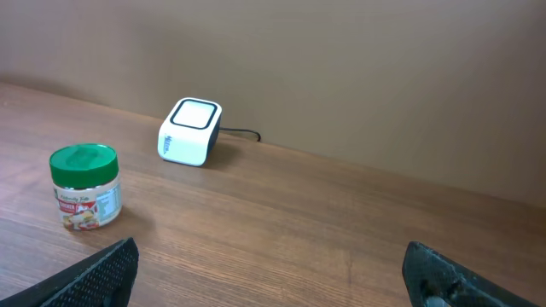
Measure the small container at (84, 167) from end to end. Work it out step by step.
Actual size ~ 9.9 cm
Edge pixels: (81, 144), (93, 228)
Size in pixels = sqrt((93 - 81)**2 + (228 - 144)**2) = 85 px
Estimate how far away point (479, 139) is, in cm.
55.5
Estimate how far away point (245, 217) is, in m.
0.40
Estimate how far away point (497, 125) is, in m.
0.54
